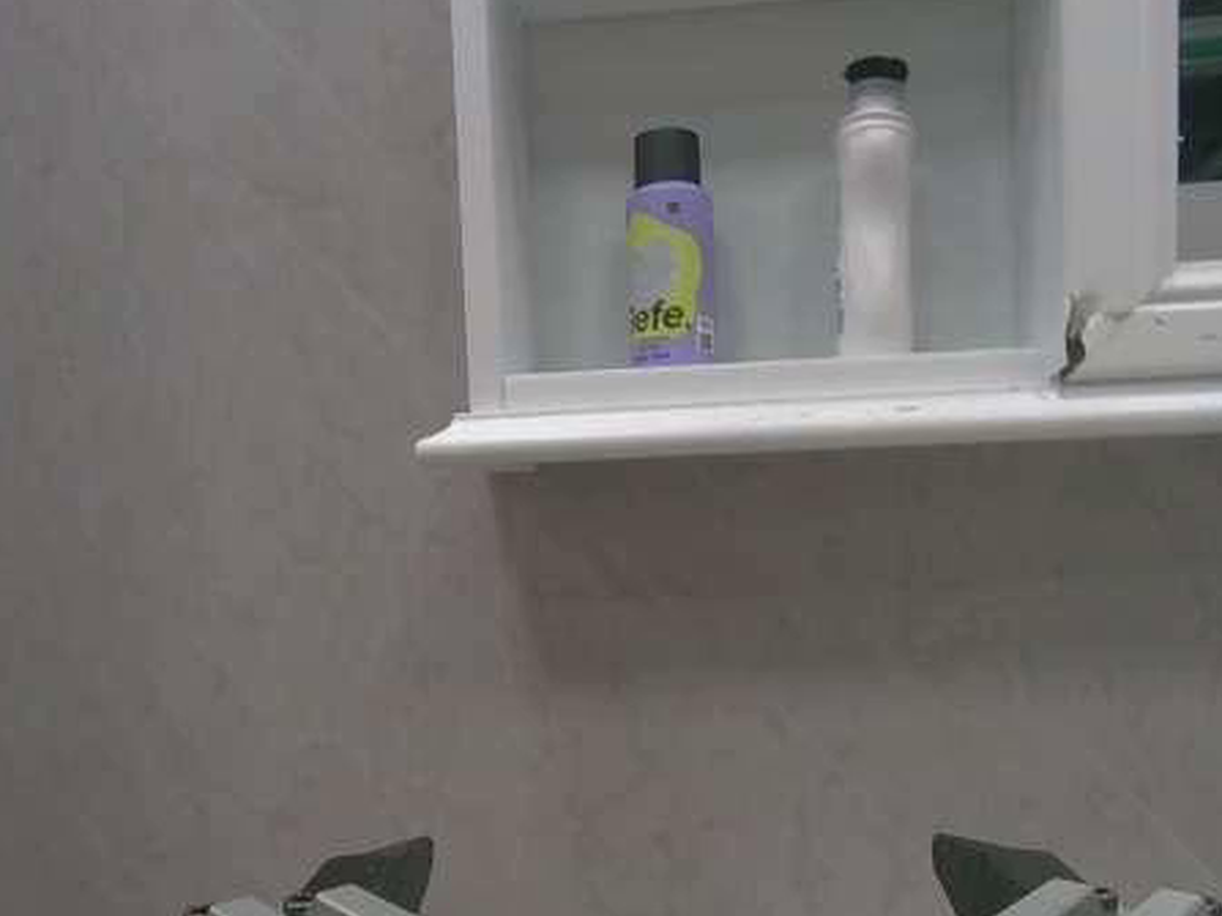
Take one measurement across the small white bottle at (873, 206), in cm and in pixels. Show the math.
True span ~ 3.2 cm
Edge pixels: (840, 206), (908, 206)
Span in pixels = 908 - 840 = 68 px
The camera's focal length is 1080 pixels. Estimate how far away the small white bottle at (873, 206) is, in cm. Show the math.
Distance = focal length * true span / span in pixels = 1080 * 3.2 / 68 = 50.8 cm
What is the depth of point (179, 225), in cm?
62.1
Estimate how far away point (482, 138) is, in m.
0.504
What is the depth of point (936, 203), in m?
0.568
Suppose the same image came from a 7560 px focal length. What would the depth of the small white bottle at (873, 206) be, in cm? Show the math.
Distance = focal length * true span / span in pixels = 7560 * 3.2 / 68 = 355.8 cm
